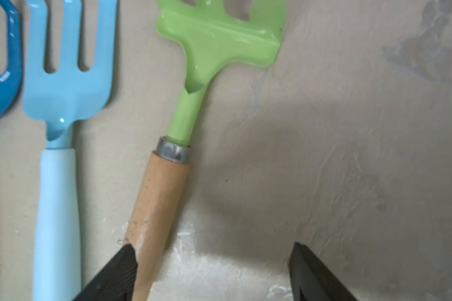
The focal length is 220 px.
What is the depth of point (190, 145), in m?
0.135
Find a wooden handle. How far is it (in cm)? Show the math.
Pixel: (166, 174)
Edge pixels: (128, 226), (167, 239)
Span in pixels = sqrt((167 - 128)^2 + (239 - 226)^2) = 41 px
Physical span: about 2.3 cm
Depth = focal length * physical span / span in pixels = 220 * 2.3 / 41 = 12.3 cm
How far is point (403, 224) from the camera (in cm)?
11.4
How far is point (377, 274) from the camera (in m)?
0.116
